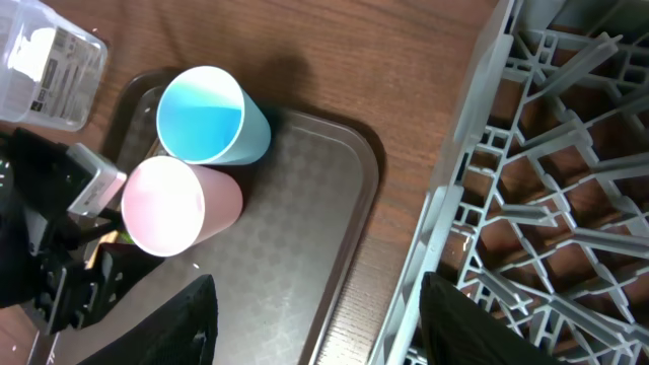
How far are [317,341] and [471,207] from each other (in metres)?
0.18

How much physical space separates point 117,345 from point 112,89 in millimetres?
404

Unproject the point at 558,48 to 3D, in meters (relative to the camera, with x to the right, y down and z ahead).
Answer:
(0.194, -0.109, 0.266)

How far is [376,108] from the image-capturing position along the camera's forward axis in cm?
30.9

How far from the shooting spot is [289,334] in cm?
30.9

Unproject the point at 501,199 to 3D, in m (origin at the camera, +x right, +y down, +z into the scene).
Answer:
(0.144, 0.015, 0.262)

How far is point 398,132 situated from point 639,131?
0.584 ft

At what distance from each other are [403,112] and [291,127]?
0.11 metres

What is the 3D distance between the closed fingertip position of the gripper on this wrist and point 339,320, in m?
0.23

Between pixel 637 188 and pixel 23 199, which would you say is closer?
pixel 23 199

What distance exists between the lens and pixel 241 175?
13.08 inches

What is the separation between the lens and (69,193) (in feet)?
0.74

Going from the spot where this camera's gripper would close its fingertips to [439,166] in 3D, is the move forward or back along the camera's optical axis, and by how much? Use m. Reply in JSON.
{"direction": "forward", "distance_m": 0.168}

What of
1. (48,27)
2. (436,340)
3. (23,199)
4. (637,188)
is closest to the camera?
(436,340)

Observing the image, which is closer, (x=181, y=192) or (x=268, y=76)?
(x=181, y=192)

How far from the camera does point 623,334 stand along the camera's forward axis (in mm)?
229

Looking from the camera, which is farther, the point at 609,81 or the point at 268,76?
the point at 268,76

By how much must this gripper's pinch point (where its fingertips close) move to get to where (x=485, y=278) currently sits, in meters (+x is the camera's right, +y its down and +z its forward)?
(0.125, 0.040, 0.155)

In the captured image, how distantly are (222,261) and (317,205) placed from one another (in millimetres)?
113

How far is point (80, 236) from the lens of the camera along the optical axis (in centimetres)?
25.7

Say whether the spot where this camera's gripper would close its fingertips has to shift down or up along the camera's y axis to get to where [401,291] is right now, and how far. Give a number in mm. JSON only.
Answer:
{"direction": "down", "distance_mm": 47}

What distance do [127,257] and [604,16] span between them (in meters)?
0.40

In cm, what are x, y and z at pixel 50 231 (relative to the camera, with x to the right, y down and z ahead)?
(-18.6, 3.5, 22.4)

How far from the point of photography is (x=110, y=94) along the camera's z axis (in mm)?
383

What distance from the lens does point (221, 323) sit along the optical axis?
1.067 feet

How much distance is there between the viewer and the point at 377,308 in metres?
0.29

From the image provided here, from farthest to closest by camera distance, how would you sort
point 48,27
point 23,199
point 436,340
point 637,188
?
1. point 48,27
2. point 637,188
3. point 23,199
4. point 436,340
